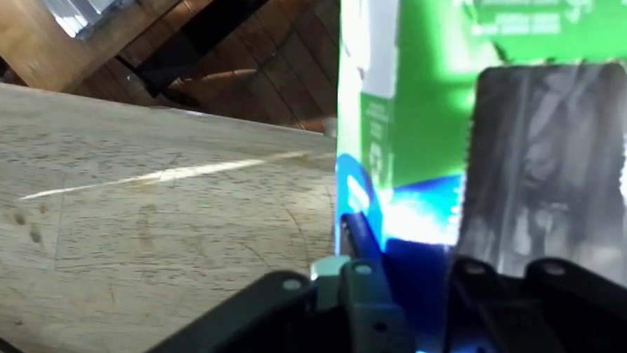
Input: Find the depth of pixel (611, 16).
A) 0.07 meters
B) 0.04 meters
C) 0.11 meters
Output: C
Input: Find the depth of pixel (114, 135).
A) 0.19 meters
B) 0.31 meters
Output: B
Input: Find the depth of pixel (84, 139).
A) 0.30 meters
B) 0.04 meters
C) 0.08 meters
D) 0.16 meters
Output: A
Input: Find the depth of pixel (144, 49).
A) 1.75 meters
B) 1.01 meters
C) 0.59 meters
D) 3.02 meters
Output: B
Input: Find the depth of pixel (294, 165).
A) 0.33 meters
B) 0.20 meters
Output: A
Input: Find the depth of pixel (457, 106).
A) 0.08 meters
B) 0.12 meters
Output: B
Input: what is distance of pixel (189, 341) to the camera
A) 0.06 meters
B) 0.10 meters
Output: B
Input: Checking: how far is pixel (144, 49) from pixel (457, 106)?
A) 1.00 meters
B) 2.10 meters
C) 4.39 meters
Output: A
